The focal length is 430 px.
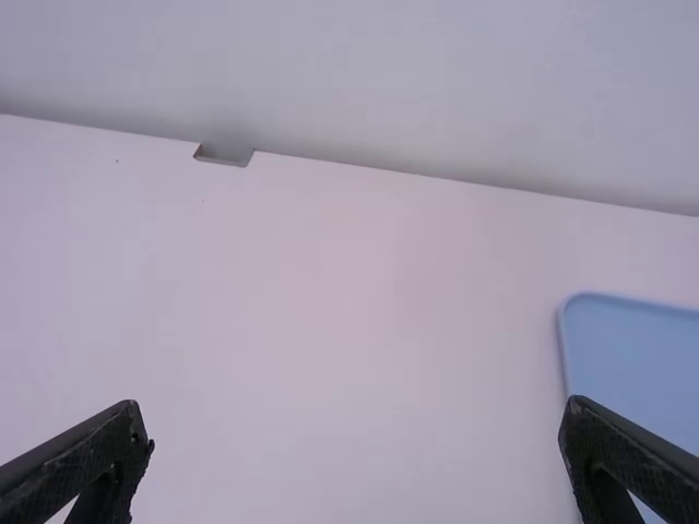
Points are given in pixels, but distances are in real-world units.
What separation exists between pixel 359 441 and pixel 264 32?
15.06 inches

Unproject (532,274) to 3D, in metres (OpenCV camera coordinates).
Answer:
(0.172, 0.007, 0.405)

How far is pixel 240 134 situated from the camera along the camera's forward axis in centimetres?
51.7

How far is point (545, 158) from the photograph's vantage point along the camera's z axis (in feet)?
1.539

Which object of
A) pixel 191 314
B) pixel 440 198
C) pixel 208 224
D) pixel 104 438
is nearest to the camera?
pixel 104 438

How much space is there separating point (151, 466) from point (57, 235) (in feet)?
0.824

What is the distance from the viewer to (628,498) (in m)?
0.081

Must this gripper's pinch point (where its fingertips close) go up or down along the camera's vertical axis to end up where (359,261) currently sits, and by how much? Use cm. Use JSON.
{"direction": "up", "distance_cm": 4.0}

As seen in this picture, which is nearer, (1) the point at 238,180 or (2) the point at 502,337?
(2) the point at 502,337

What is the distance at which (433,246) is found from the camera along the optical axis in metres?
0.421

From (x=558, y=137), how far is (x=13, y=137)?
2.016ft

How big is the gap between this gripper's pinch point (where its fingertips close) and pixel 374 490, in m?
0.223

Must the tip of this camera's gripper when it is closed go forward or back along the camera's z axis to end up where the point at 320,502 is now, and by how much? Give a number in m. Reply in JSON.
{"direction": "forward", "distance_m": 0.184}

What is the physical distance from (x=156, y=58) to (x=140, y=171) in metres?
0.123

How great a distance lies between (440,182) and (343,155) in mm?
121

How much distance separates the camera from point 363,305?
0.375 meters

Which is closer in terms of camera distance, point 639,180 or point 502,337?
point 502,337

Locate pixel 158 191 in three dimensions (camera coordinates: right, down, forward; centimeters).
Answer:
(-20.2, -8.0, 45.0)

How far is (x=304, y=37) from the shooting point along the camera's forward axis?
1.360ft

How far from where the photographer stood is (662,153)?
440 millimetres

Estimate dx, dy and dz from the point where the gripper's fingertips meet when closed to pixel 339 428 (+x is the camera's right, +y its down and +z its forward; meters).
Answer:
(-0.009, 0.082, 0.214)

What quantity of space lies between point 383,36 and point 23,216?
39.3 centimetres

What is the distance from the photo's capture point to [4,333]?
34.1 centimetres

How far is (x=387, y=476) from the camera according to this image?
0.953ft

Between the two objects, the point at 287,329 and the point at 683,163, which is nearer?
the point at 287,329

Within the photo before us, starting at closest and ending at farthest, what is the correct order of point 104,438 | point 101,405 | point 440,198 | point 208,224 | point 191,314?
point 104,438 < point 101,405 < point 191,314 < point 208,224 < point 440,198

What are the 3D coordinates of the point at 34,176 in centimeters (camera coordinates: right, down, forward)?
(-34.0, -9.8, 45.5)
